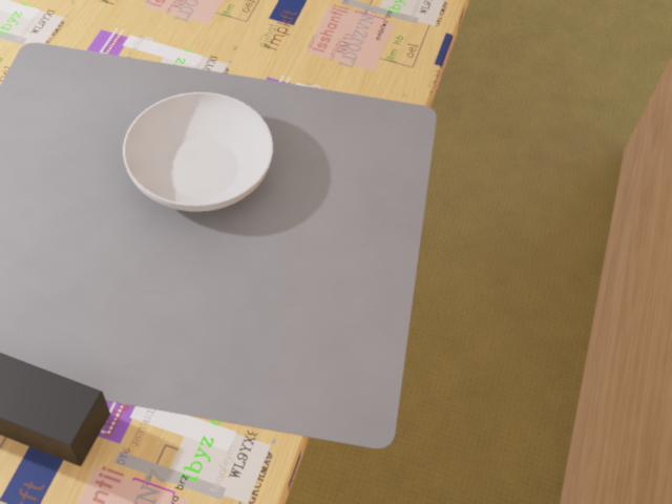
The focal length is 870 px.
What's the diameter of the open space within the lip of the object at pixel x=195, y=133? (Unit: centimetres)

Around 11.1 centimeters

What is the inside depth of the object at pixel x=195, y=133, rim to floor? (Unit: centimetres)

Around 2.5 centimeters

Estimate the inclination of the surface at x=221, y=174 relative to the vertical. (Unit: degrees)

Around 90 deg

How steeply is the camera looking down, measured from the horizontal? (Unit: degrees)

Around 56 deg

